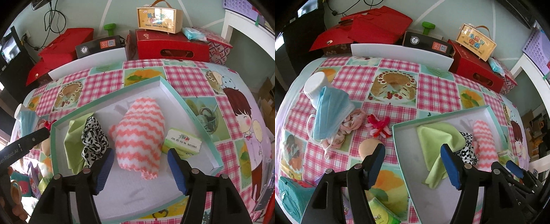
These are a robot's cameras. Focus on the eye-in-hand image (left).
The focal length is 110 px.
The estimated depth of the pink zigzag mitt seen at 139,136 from the camera is fifteen centimetres.
Seen from the camera, the tissue pack seen at 183,143 lies at a depth of twelve centimetres.
From the camera, the teal-rimmed white box seen at 172,90 is more distant than the green cloth seen at 74,134 by six centimetres.
The leopard scrunchie seen at 94,136 sits fifteen centimetres from the camera.
The actual distance between the tissue pack seen at 183,143 and the teal-rimmed white box seen at 172,90 is close to thirteen centimetres.
Measured from the camera, the surface at 64,133 is twenty-two centimetres away.
